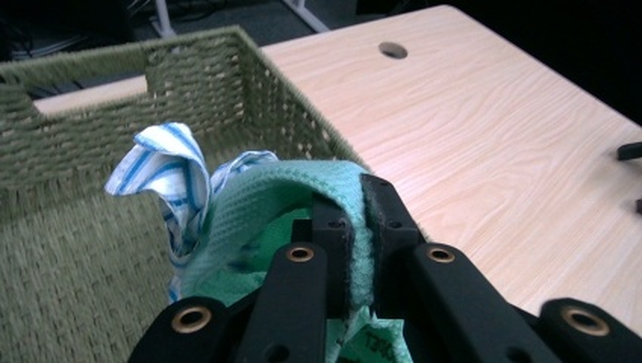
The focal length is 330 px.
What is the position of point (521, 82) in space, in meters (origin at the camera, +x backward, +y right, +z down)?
(-0.545, 0.335, -0.166)

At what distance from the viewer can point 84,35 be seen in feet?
4.33

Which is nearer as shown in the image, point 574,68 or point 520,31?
point 574,68

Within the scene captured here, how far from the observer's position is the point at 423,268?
0.222 ft

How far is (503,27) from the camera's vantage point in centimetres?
125.7

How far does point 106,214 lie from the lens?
11.36 inches

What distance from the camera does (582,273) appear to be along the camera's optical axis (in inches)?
13.29

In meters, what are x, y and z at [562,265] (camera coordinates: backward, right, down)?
(-0.339, 0.251, 0.087)

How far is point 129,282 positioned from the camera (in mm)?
259

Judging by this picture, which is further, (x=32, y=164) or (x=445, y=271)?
(x=32, y=164)

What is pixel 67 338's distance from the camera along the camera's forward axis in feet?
0.75

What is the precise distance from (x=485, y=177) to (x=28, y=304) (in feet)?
1.48

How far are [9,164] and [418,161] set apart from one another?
39.4cm

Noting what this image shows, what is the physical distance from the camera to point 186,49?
0.918 feet

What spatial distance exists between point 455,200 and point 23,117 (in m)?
0.40

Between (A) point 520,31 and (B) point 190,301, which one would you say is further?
(A) point 520,31

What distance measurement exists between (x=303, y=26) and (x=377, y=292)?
76.73 inches
